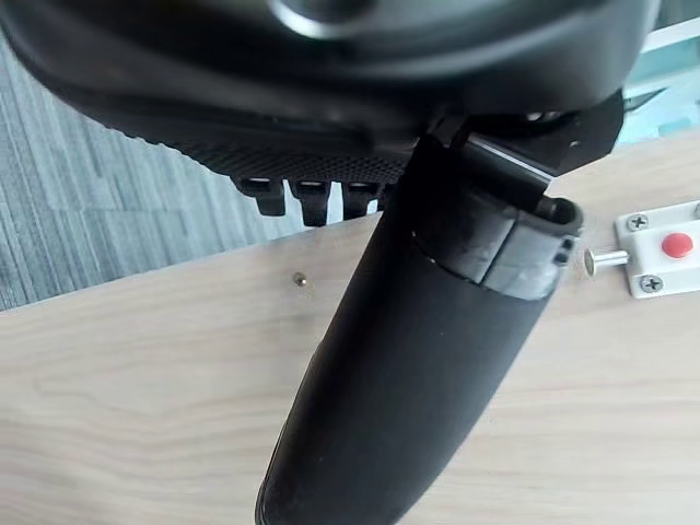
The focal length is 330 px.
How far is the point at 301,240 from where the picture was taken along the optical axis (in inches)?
7.15

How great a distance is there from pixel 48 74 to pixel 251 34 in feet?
0.099

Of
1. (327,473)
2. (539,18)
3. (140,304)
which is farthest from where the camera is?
(140,304)

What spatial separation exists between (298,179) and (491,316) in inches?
2.45

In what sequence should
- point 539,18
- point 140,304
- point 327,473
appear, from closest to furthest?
1. point 539,18
2. point 327,473
3. point 140,304

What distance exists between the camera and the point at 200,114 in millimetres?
50

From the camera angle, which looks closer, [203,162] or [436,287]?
[436,287]

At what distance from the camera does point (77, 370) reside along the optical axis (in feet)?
0.813

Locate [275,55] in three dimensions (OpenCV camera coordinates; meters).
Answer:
(-0.011, -0.027, 0.040)

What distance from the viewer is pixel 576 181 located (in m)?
0.132

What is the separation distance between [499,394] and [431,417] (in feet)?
0.352

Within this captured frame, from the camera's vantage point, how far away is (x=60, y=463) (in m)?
0.255

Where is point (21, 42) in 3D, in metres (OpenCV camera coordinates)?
(-0.043, -0.030, 0.039)

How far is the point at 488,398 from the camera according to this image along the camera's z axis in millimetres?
58

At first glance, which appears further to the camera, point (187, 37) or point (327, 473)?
point (327, 473)

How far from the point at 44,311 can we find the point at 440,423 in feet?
1.124

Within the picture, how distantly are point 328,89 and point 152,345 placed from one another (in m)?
0.235

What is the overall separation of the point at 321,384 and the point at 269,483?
3.1 centimetres

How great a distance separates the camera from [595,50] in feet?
0.126

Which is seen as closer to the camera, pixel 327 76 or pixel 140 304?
pixel 327 76

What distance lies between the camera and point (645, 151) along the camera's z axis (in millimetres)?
124

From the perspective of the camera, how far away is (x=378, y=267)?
0.183 ft

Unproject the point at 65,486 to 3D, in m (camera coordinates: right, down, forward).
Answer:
(-0.233, 0.162, 0.253)
